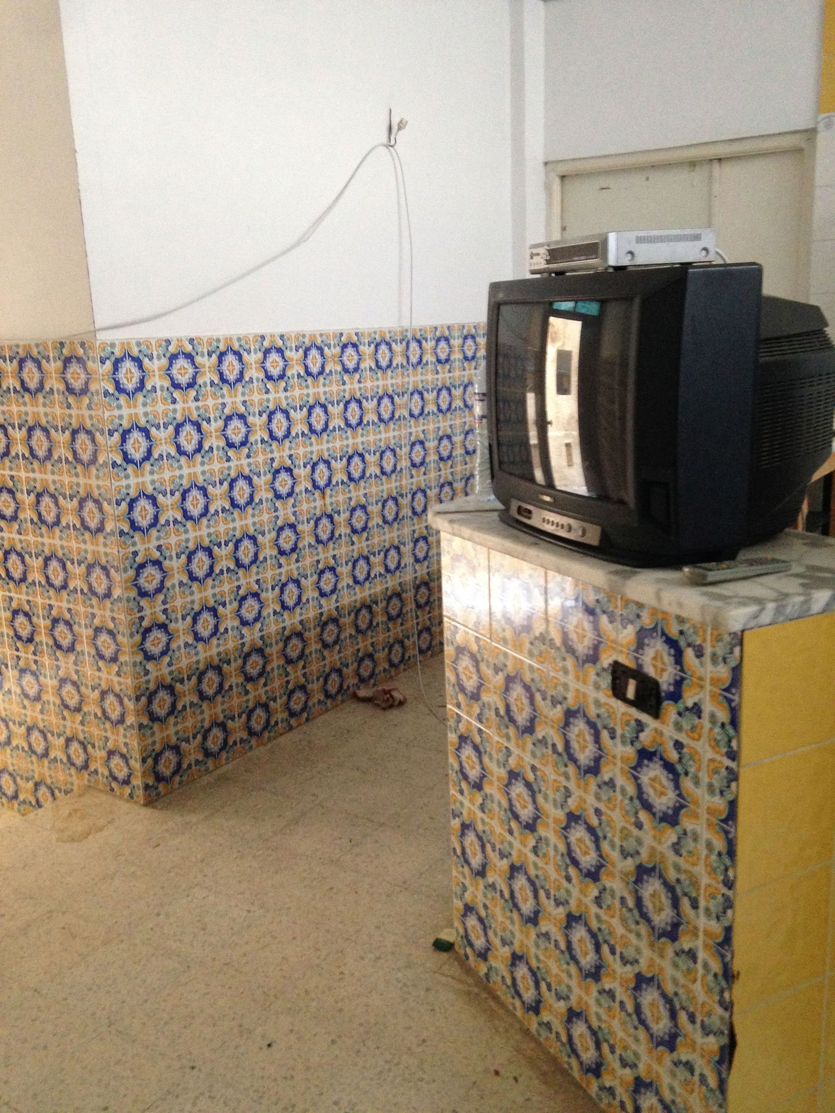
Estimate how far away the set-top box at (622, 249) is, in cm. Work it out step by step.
Endpoints: (528, 257), (715, 242)
Physical size ≈ 34.8 cm
Apparent size = sqrt((715 - 528)^2 + (257 - 242)^2) = 188 px
Focal length ≈ 1060 px
Distance from the camera = focal length * physical size / apparent size = 1060 * 34.8 / 188 = 196.2 cm
